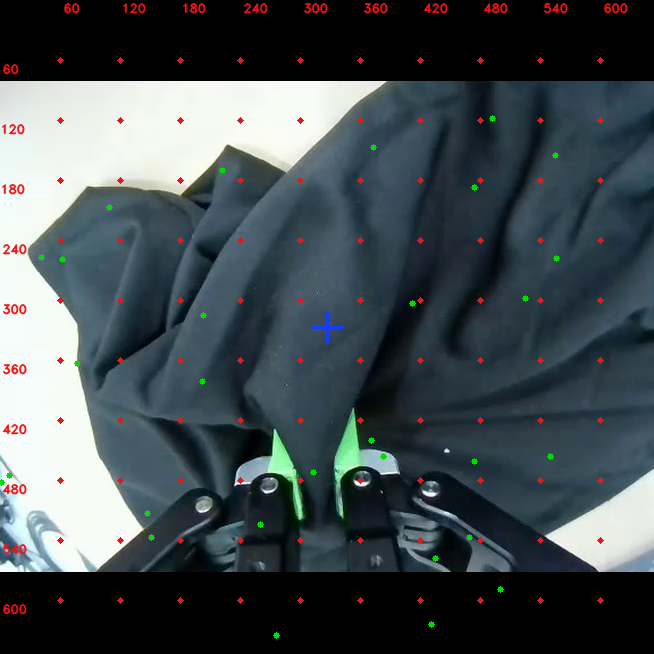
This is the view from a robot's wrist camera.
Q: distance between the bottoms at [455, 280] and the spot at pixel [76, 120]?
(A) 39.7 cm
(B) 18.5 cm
B
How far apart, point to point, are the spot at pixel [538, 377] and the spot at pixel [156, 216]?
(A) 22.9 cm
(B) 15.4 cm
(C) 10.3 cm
B
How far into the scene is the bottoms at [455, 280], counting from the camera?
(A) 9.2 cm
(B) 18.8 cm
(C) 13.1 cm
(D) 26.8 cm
C
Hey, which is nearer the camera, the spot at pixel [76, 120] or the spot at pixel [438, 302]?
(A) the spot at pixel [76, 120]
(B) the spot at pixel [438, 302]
B
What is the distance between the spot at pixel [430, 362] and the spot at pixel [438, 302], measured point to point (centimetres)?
2.1 cm
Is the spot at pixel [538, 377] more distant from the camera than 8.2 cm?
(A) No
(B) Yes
B
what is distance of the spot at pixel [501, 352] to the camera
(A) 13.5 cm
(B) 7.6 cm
A
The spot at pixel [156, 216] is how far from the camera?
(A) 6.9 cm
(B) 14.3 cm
B
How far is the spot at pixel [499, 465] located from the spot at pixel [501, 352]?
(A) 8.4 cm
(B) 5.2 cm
B
